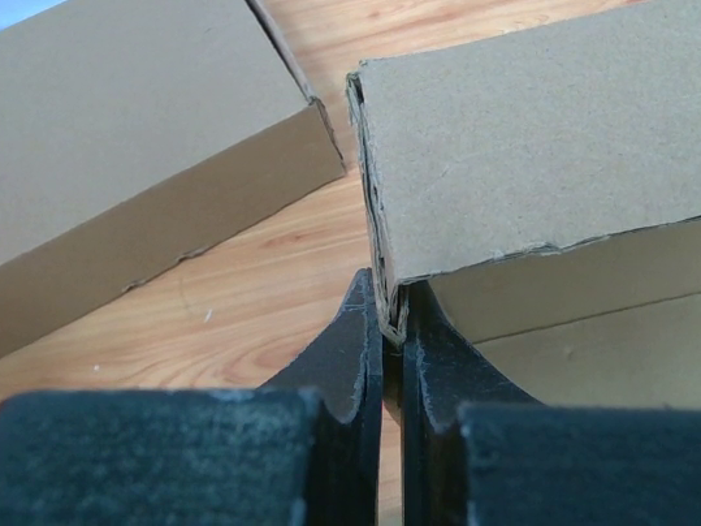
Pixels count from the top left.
The gripper backs away from the box @ (650, 167) by moving to the left.
Judged by distance to the camera, the cardboard @ (79, 149) versus the box @ (650, 167) is farther.
Decreasing the gripper's distance from the cardboard @ (79, 149) requires a lateral move to the left.
